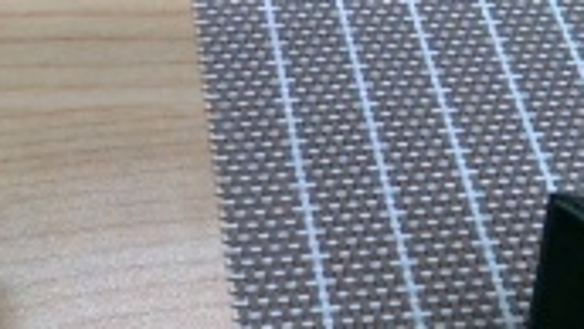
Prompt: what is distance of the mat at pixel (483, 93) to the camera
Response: About 12.8 cm.

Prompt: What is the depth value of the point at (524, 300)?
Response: About 11.0 cm.

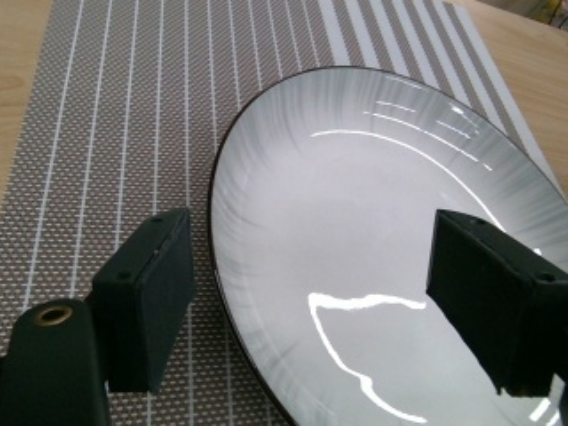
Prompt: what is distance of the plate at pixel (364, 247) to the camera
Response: About 17.4 cm.

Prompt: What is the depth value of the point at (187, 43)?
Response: About 19.7 cm.

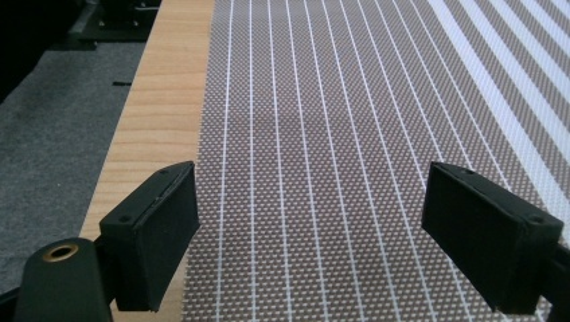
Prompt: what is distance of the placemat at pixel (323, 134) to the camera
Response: About 14.4 cm.

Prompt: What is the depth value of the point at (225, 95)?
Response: About 15.7 cm.

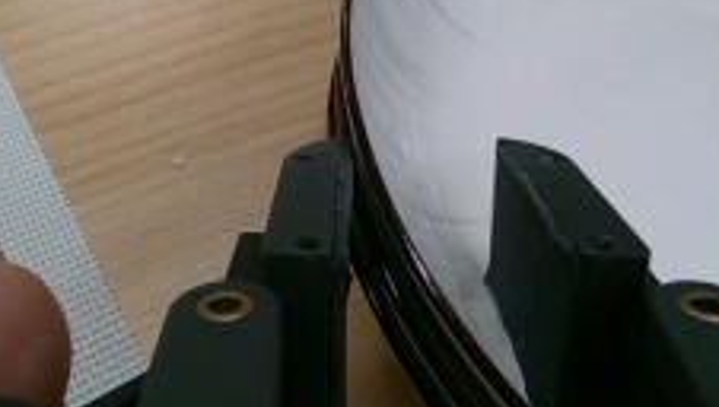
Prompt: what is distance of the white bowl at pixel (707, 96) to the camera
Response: About 16.7 cm.

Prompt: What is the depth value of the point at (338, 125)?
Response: About 11.2 cm.

